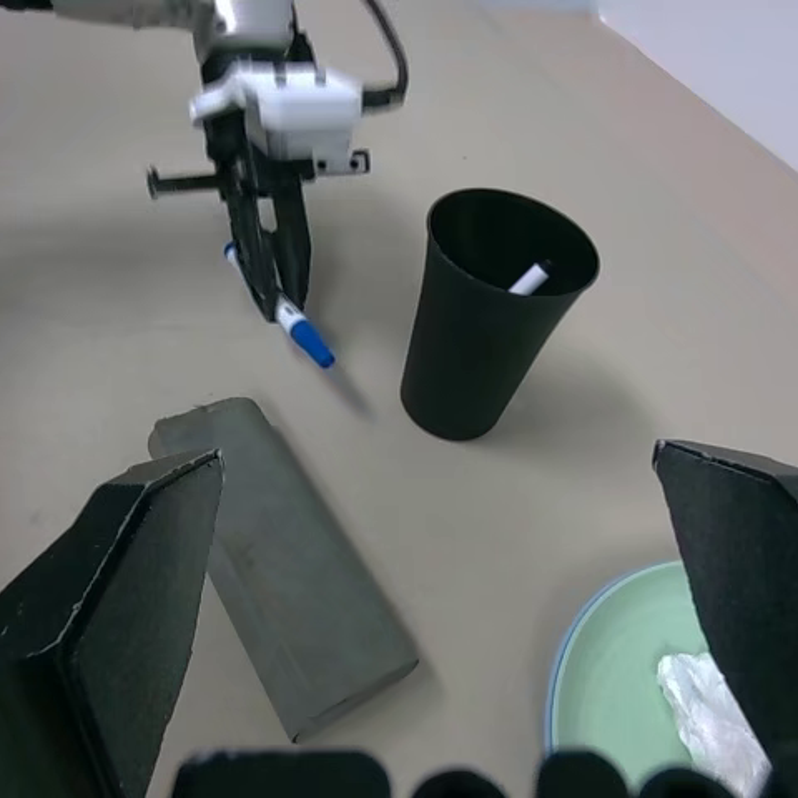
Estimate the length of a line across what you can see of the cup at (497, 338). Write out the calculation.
Actual span ≈ 12.5 cm
Opposite edges: (483, 434), (520, 196)
Span in the image = √((520 − 483)² + (434 − 196)²) = 241 px
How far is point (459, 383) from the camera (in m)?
0.33
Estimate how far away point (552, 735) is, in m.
0.25
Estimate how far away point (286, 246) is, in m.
0.37
